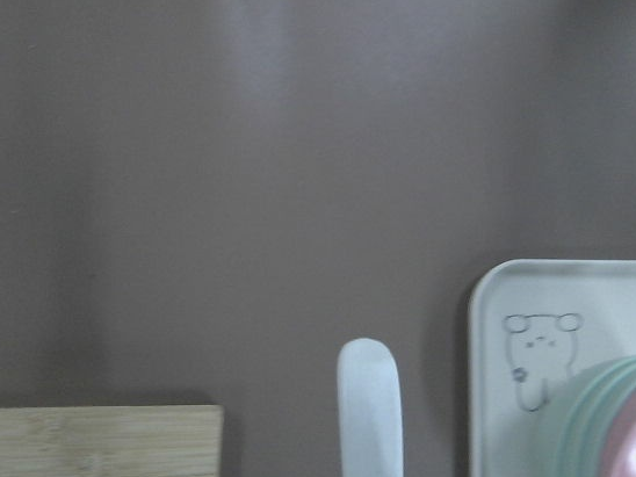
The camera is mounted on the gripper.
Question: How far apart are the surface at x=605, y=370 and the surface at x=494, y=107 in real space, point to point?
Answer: Approx. 18.7 cm

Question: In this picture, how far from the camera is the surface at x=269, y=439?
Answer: Approx. 31.4 cm

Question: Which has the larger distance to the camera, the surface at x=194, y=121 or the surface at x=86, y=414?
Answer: The surface at x=194, y=121

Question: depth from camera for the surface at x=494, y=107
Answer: Approx. 37.5 cm

